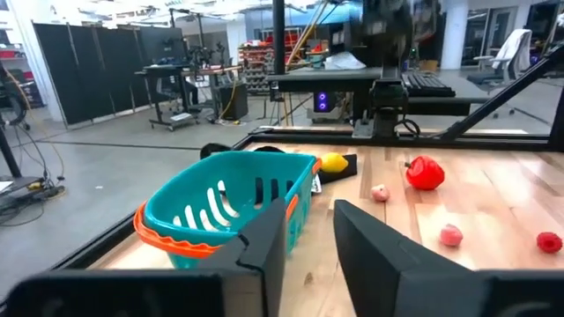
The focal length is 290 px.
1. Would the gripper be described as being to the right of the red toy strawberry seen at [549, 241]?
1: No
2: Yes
1
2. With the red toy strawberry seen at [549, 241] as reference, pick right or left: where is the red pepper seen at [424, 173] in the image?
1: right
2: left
2
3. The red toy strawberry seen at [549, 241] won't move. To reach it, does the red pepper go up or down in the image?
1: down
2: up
1
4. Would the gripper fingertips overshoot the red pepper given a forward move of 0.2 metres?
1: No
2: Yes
1
